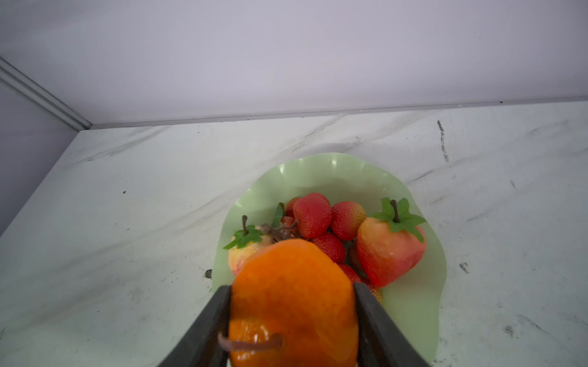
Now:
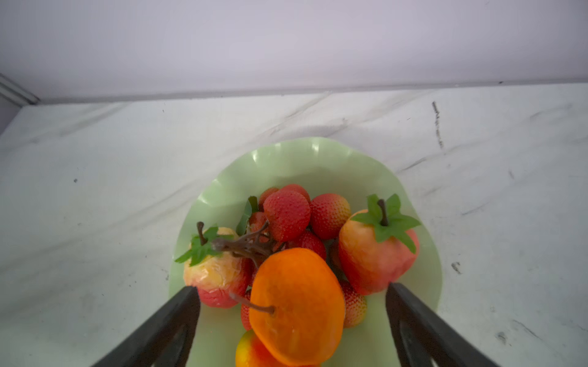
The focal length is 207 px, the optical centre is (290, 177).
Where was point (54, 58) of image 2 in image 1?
[111, 91]
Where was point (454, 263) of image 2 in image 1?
[462, 263]
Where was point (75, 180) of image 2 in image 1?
[124, 192]
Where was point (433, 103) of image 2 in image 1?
[438, 121]
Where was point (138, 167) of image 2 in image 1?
[177, 180]
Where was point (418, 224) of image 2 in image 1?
[426, 222]
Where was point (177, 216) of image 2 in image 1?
[212, 222]
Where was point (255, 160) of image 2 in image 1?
[282, 172]
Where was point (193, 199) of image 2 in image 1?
[227, 207]
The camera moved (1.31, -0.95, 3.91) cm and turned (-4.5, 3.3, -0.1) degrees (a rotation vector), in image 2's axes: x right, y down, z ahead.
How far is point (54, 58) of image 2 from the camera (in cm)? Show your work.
Same point in image 1: (111, 91)
Lens distortion: small, but non-square pixels can throw off triangulation
Depth ~ 38.7 cm
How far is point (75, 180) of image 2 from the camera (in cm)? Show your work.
Same point in image 1: (124, 192)
Lens distortion: small
Corrected for the turn = (124, 192) rotated by (4.5, -3.3, 0.1) degrees = (104, 176)
Disparity in x = 104 - 75 = 29 px
Pixels from centre = 104 - 290 = -186 px
Depth = (focal length * move right - pixels from centre * move ahead) / disparity = (207 * 1.31 - (-186) * 3.91) / 29 = (271.17 - (-727.26)) / 29 = 998.43 / 29 = 34.4 cm
